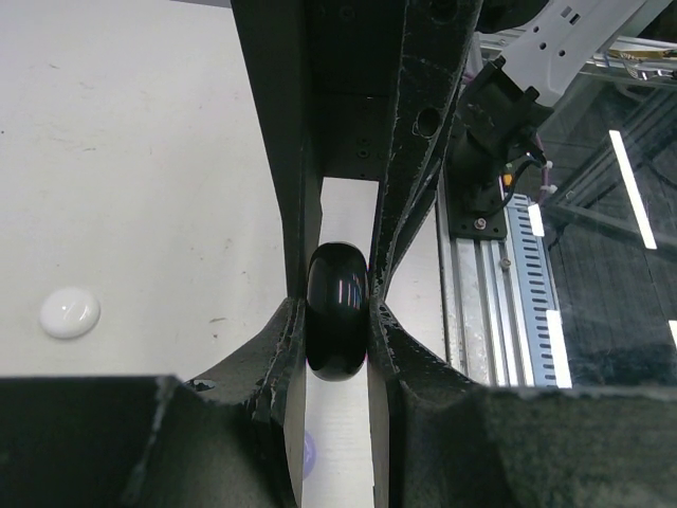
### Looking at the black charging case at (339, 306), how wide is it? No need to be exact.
20 millimeters.

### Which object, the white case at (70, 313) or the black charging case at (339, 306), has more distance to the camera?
The white case.

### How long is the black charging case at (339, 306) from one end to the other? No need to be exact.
46 millimeters.

